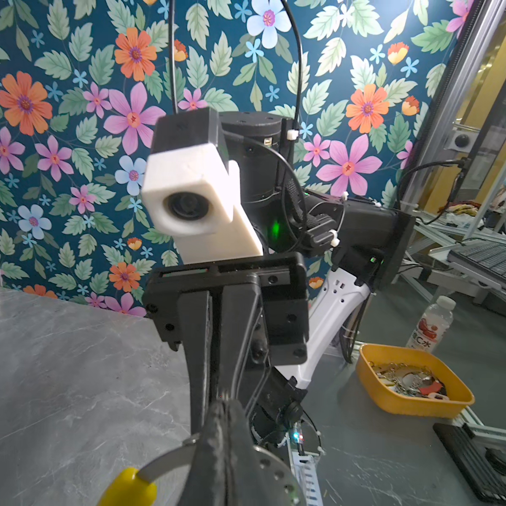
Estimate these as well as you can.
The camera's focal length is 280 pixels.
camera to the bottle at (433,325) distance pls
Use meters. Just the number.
0.793
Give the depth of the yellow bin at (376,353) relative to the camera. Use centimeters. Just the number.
75.2
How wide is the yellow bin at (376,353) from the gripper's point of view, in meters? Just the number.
0.261
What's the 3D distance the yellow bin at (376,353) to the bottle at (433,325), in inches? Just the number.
7.7
